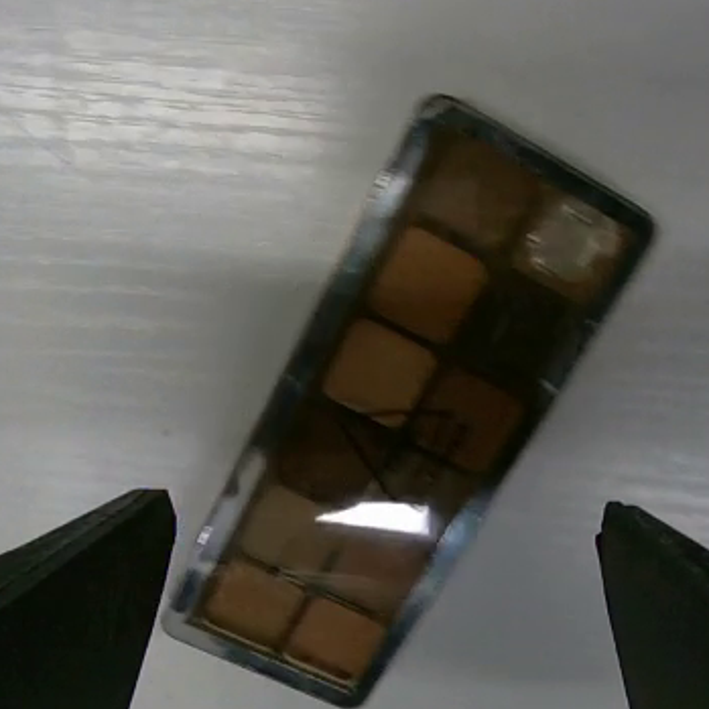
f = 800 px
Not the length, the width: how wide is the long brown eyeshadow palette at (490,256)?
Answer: 5.2 cm.
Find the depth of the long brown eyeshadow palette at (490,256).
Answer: 16.0 cm.
